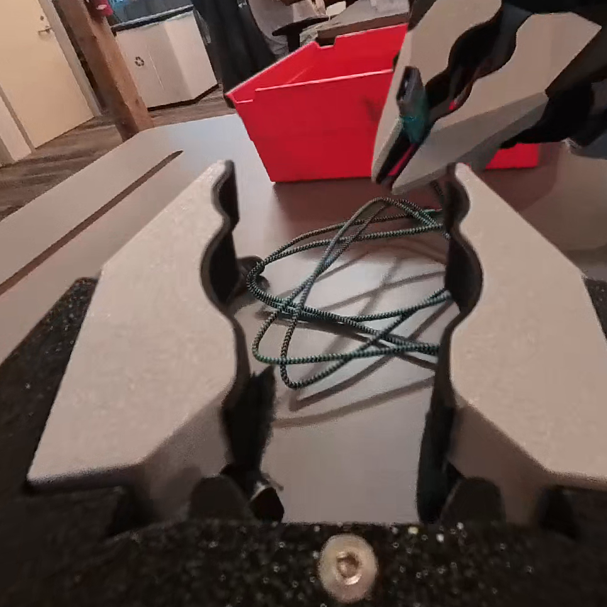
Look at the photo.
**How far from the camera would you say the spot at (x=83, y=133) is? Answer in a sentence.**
I'd say 4634 millimeters.

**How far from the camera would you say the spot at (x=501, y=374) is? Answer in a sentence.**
I'd say 75 millimeters.

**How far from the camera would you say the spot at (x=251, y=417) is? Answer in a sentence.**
I'd say 270 millimeters.

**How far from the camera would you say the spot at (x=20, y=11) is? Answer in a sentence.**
I'd say 4288 millimeters.

